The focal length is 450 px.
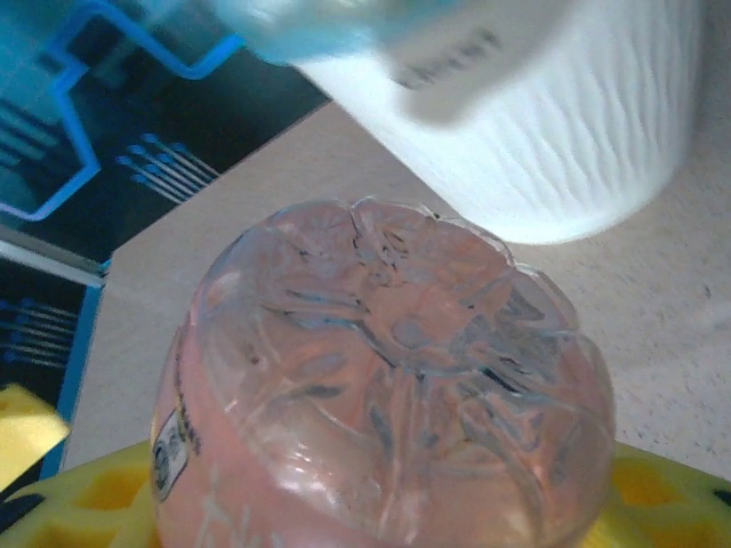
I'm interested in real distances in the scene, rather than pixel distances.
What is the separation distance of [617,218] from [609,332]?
0.302 ft

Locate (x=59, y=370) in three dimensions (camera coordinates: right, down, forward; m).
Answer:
(-0.602, 0.180, 0.867)

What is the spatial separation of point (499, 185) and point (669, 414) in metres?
0.19

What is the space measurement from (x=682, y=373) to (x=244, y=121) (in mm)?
645

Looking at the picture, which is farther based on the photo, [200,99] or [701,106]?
[200,99]

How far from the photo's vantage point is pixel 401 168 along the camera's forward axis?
0.53 m

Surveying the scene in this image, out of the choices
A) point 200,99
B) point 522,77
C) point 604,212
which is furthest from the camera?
point 200,99

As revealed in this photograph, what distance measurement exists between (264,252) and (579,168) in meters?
0.27

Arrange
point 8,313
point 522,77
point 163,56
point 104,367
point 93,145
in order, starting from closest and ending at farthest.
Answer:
point 522,77, point 163,56, point 93,145, point 104,367, point 8,313

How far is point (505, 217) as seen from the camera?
356 mm

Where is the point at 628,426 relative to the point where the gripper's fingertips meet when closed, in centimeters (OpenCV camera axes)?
(17.8, 6.7, 21.1)

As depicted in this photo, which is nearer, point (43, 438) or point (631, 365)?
point (43, 438)

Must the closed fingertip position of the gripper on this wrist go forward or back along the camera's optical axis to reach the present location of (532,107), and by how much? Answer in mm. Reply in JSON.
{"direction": "forward", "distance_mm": 142}

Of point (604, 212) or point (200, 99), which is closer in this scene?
point (604, 212)

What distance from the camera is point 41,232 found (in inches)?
34.44

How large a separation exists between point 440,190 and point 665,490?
316 mm

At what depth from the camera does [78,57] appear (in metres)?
0.59

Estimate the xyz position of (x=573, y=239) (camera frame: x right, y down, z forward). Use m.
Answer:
(0.174, -0.033, 0.374)

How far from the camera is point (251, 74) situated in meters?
0.63

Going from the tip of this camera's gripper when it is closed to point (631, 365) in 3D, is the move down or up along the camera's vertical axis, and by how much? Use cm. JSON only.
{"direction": "down", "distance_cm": 2.8}

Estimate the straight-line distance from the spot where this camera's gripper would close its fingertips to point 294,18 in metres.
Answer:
0.18

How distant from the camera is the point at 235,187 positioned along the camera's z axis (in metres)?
0.74

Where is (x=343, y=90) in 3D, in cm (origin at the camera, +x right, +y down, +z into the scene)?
(-1.3, -10.3, 24.4)

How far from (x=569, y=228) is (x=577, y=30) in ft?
0.62

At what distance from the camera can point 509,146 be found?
26.7cm

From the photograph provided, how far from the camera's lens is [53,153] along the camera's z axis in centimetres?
71.4

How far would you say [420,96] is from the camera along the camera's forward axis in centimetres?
22.6
